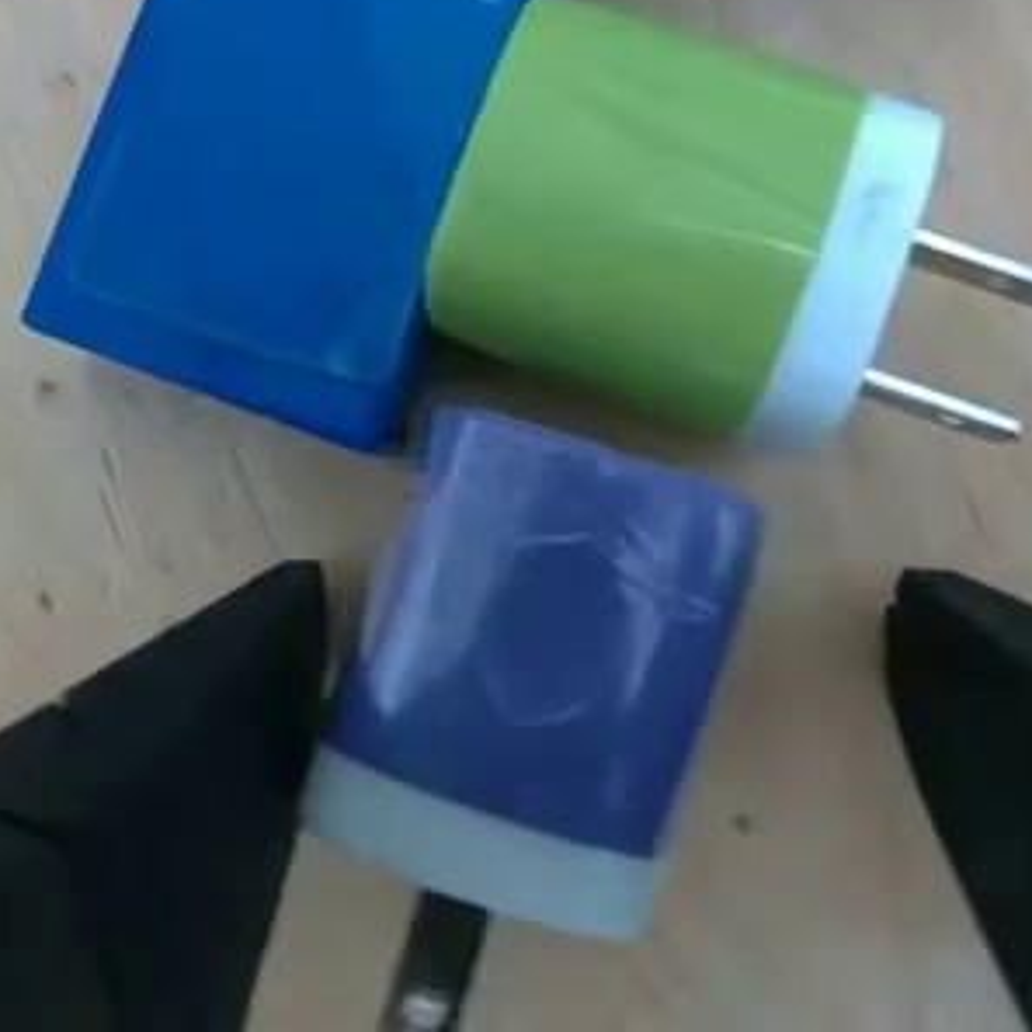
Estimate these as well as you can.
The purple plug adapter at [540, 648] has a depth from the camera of 0.080 m.
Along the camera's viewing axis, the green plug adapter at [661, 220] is 0.087 m out.
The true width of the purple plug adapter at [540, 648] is 0.027 m.
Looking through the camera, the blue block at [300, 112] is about 0.095 m away.
